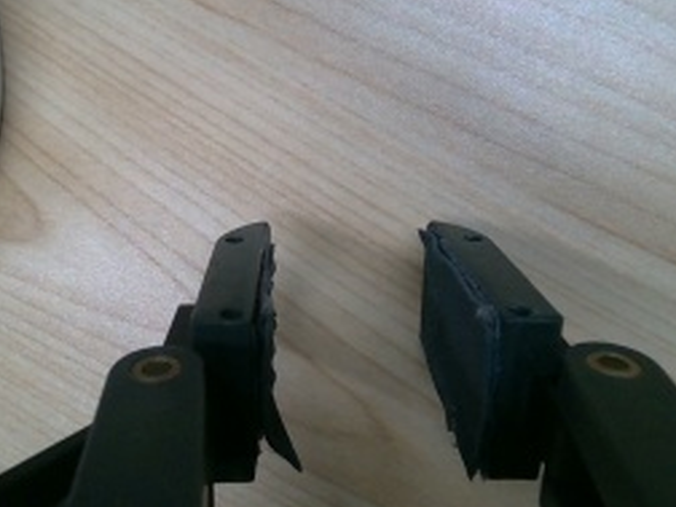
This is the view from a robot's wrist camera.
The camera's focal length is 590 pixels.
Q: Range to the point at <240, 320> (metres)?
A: approx. 0.068 m
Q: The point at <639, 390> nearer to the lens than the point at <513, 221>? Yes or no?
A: yes
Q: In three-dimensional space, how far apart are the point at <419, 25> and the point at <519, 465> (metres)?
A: approx. 0.077 m
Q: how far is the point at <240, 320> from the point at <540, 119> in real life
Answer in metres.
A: approx. 0.072 m
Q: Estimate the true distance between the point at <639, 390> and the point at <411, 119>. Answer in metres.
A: approx. 0.063 m
